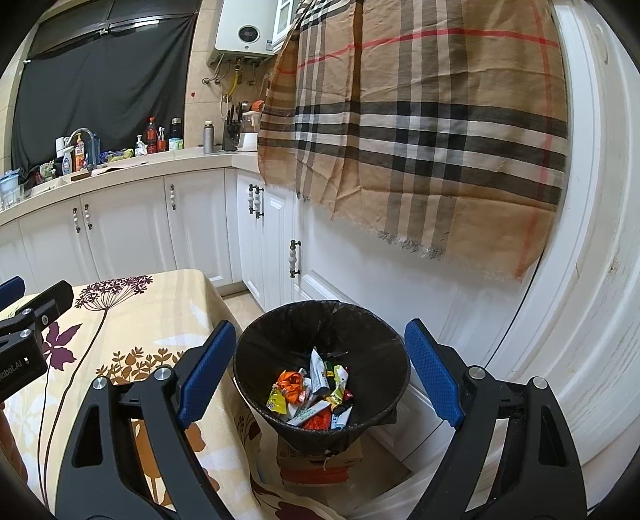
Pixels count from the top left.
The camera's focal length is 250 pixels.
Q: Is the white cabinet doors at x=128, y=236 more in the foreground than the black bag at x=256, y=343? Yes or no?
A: no
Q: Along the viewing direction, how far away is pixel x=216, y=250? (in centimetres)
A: 118.0 centimetres from the camera.
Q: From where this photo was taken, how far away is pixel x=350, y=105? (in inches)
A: Looks like 13.2 inches.
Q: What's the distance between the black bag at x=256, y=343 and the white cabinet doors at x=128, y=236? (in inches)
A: Estimated: 36.9 inches.
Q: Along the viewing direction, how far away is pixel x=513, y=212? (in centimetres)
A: 21.1 centimetres.
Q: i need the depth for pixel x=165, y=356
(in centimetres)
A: The camera is 22.3 centimetres from pixel x=165, y=356.
